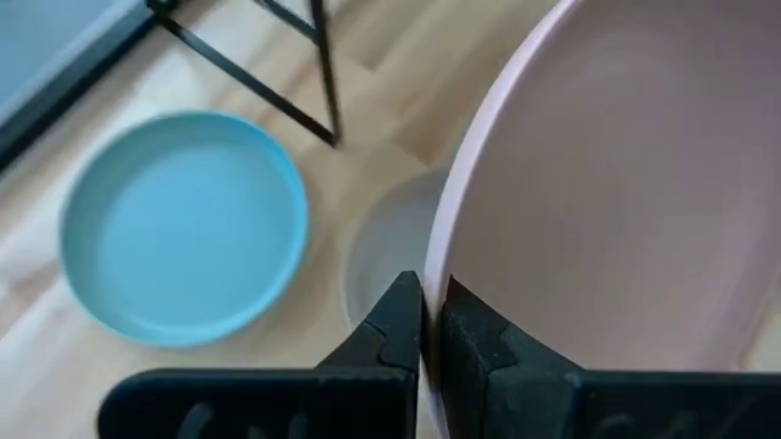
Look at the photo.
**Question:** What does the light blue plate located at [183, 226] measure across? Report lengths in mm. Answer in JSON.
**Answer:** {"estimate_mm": 186}

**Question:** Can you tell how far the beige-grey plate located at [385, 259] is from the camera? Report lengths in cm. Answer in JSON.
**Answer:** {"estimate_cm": 33}

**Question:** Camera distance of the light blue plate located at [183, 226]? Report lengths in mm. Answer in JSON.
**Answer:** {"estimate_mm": 320}

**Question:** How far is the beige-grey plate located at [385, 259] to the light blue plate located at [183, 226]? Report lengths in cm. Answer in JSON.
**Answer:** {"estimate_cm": 17}

